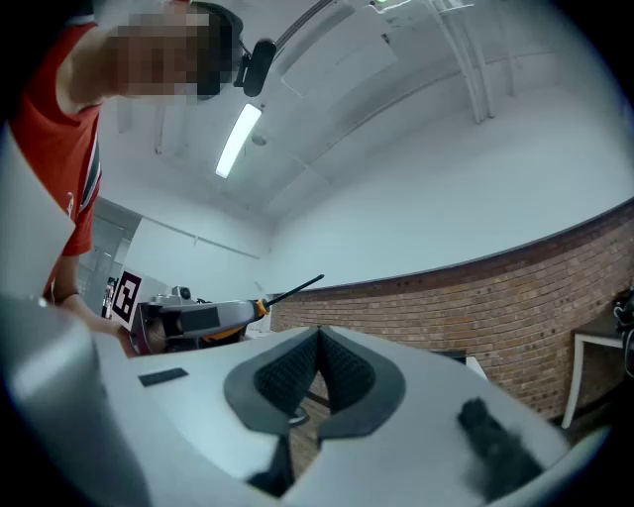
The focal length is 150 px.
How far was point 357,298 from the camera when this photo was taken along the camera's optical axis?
1.581m

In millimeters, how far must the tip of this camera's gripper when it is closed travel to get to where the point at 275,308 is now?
2845

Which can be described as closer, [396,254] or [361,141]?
[396,254]

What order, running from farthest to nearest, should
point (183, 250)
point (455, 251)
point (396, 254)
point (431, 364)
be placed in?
point (183, 250)
point (396, 254)
point (455, 251)
point (431, 364)

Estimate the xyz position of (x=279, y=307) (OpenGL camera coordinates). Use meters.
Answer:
(-0.688, -0.974, -2.574)

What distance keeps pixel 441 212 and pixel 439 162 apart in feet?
1.966

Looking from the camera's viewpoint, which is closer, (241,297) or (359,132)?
(359,132)

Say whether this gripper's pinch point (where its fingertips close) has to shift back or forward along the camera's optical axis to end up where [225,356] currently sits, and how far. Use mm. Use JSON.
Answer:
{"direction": "back", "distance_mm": 53}

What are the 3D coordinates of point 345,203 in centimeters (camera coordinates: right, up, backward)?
(36.9, 68.0, -195.2)

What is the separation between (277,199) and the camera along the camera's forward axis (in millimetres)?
2852

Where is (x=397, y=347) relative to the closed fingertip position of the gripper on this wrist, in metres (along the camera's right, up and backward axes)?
(0.051, 0.001, 0.037)

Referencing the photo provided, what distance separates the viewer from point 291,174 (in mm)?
2386

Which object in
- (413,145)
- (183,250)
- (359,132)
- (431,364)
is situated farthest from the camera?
(183,250)

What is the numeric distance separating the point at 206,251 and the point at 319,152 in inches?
98.20

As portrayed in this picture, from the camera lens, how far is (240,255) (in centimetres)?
272.2

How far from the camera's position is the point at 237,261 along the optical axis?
2.652 m

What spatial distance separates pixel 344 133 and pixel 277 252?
2317 mm

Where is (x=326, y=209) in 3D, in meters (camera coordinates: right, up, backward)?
(0.128, 0.671, -2.212)

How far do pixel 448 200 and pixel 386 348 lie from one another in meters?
1.555

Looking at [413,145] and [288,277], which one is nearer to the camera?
[413,145]

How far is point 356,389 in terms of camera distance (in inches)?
2.40

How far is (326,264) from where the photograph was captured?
186.7cm

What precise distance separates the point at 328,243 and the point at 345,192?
2.528 feet

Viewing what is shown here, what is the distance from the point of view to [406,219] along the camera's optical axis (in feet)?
4.205

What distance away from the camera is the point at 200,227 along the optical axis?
2.301 metres

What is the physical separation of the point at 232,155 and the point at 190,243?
1.623 metres

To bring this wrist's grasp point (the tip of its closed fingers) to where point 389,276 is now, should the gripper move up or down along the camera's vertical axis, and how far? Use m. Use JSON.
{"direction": "down", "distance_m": 0.154}
